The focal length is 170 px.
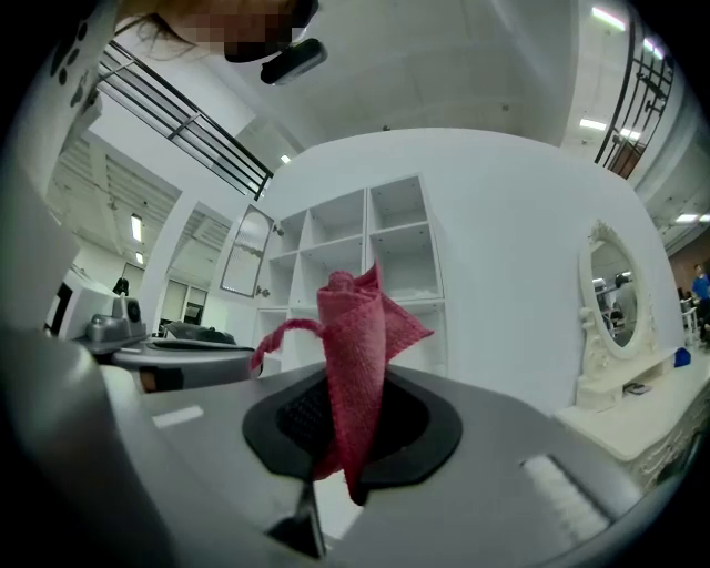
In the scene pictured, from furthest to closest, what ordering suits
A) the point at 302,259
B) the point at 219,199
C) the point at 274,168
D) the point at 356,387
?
the point at 274,168 → the point at 219,199 → the point at 302,259 → the point at 356,387

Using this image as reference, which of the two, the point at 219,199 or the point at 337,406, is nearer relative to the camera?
the point at 337,406

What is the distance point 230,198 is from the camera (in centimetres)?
170.2

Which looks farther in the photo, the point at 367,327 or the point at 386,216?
the point at 386,216

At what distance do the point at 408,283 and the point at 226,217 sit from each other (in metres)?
2.192

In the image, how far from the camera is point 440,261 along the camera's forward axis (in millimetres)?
546

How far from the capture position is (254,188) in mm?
2257

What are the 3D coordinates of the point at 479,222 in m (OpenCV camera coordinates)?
(0.622, -0.297, 0.723)

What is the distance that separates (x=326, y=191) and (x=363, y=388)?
156.6 cm

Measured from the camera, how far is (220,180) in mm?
1573

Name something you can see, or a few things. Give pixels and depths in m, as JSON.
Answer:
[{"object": "cloth", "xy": [358, 332], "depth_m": 0.080}]

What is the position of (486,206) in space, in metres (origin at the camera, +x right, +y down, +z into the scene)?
(0.687, -0.394, 0.727)

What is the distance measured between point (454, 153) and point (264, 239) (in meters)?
1.431

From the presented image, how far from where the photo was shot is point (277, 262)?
1.015 meters

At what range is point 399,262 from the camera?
85.7cm

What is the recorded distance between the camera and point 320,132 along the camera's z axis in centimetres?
325.4

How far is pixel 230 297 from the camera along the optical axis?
74.7cm

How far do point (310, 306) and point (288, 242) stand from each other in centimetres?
65.5
